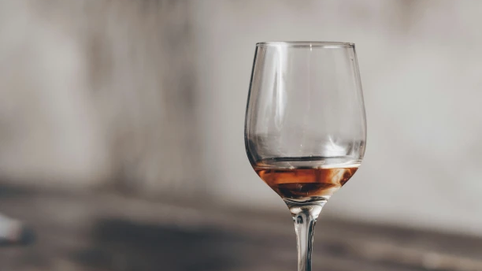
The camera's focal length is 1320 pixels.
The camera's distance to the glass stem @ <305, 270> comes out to 84.5 cm.
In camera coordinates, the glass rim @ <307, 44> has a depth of 81.1 cm.
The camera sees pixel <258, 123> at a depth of 81.3 cm.
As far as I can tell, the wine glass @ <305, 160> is 80.8 cm from the camera.
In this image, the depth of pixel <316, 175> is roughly 81.5 cm.
